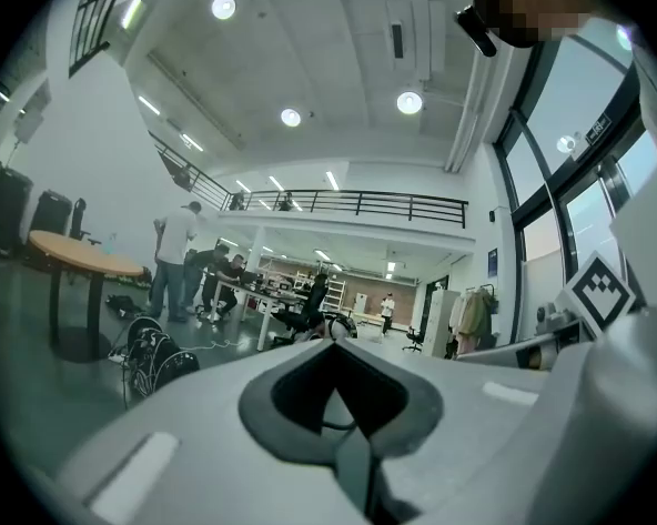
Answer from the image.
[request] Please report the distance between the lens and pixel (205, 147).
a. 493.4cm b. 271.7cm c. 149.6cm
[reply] a. 493.4cm
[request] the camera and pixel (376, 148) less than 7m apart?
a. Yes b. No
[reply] a. Yes
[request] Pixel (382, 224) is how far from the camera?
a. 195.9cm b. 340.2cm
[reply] b. 340.2cm
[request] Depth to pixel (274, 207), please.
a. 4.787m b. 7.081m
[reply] a. 4.787m
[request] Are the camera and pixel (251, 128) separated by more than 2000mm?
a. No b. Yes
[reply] b. Yes
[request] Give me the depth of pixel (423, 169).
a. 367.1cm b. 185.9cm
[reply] a. 367.1cm
